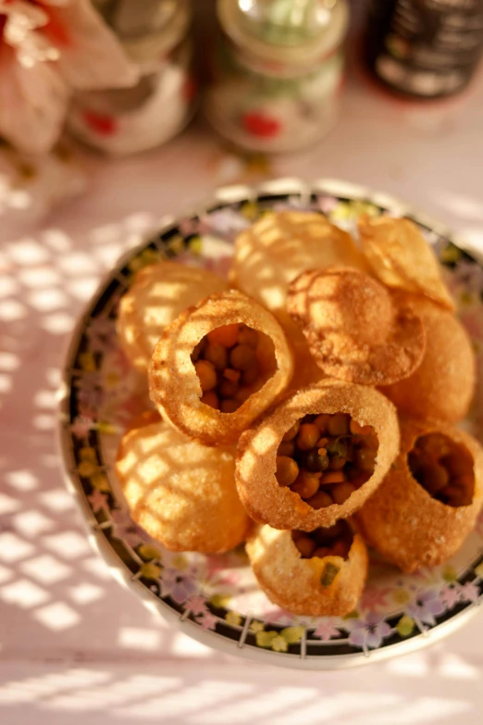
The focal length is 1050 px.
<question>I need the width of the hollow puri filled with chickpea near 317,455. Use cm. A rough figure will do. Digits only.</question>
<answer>5</answer>
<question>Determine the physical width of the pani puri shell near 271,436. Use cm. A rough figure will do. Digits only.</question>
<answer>5</answer>
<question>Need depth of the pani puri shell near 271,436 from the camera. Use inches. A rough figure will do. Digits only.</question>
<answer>12</answer>
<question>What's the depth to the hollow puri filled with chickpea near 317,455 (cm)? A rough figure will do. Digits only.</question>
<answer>31</answer>
